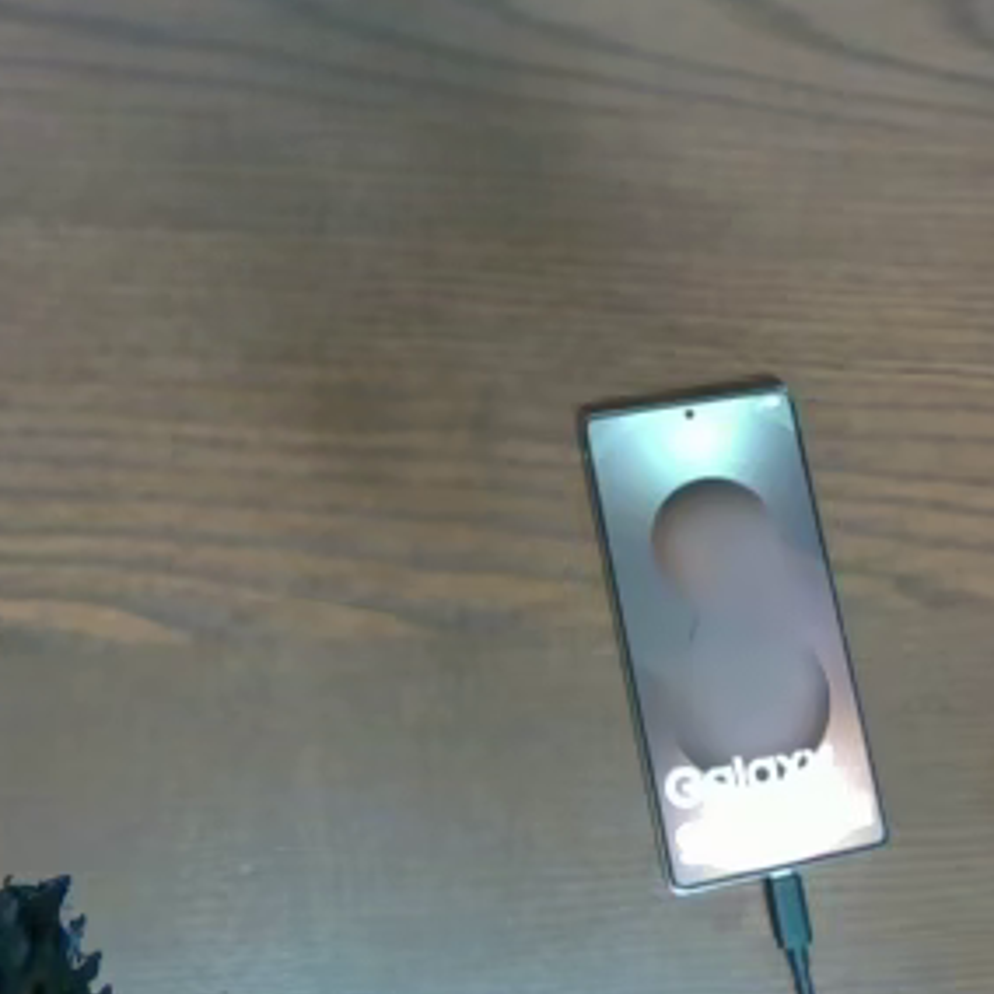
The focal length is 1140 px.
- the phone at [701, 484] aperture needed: 3 inches
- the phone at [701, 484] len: 6 inches
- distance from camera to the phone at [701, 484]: 15 inches
